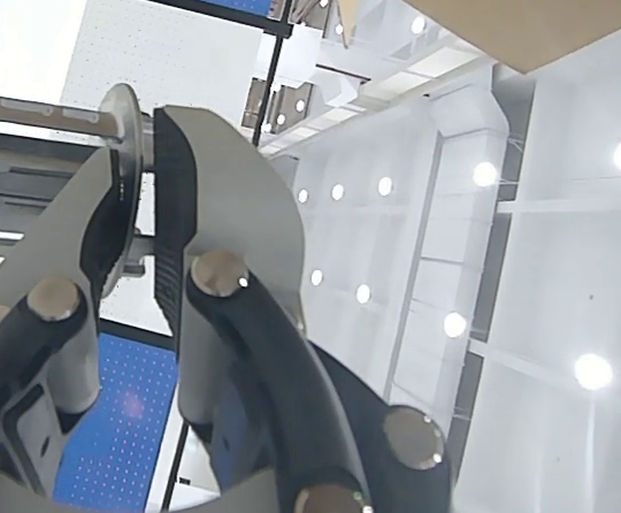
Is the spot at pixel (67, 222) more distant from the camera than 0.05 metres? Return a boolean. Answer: true
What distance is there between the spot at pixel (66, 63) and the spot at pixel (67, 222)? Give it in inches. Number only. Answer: 15.9
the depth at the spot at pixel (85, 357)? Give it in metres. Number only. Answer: 0.085
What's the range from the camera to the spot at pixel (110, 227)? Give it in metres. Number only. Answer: 0.108
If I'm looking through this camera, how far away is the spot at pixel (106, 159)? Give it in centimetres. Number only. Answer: 11.6
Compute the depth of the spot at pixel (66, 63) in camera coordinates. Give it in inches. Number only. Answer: 17.1
